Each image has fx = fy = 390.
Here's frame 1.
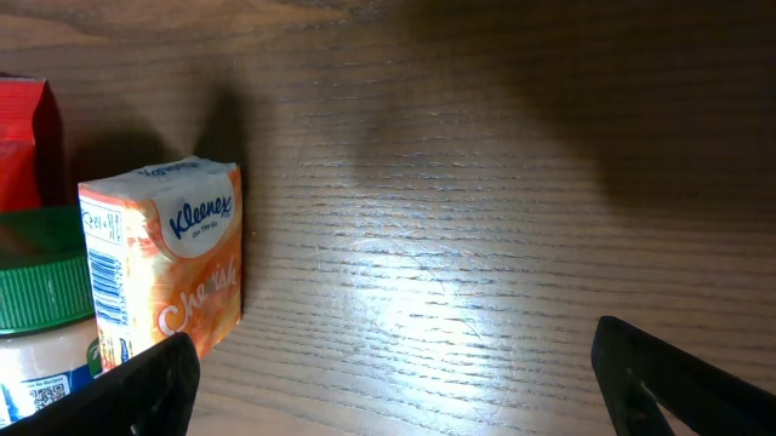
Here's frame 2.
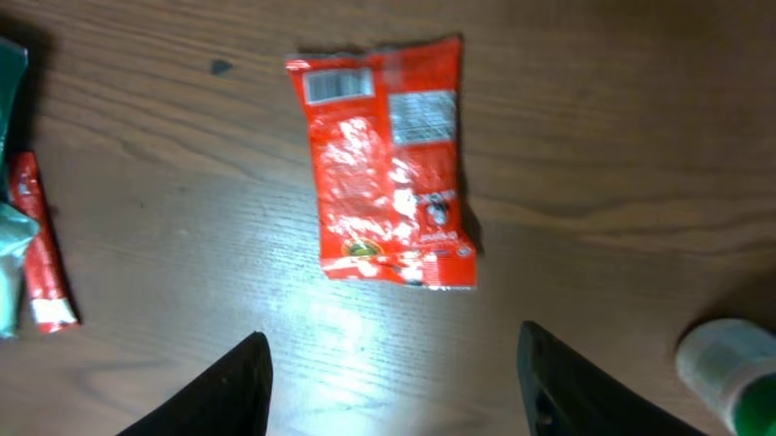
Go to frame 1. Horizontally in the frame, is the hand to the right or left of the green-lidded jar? Right
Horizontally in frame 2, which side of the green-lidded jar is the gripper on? Left
